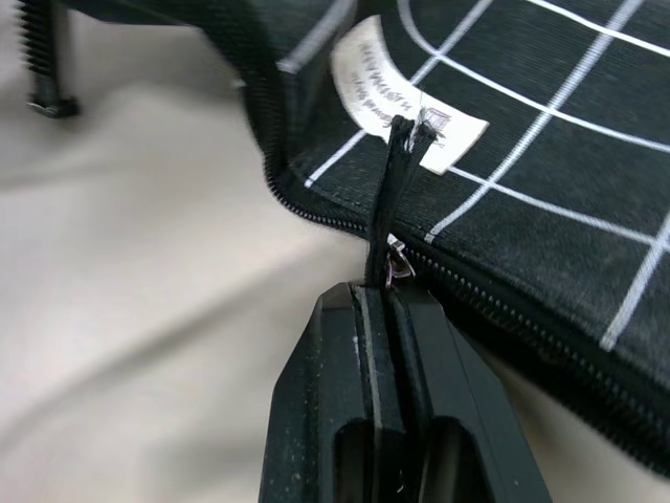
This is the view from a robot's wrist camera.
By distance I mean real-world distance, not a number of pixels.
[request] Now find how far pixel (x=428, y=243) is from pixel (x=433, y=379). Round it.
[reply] 4 cm
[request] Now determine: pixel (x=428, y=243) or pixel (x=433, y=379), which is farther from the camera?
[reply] Pixel (x=428, y=243)
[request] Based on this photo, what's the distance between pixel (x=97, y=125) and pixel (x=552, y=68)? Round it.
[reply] 14 cm
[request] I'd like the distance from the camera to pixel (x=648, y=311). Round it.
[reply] 8 cm
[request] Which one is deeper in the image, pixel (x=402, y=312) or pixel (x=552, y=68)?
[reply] Pixel (x=552, y=68)
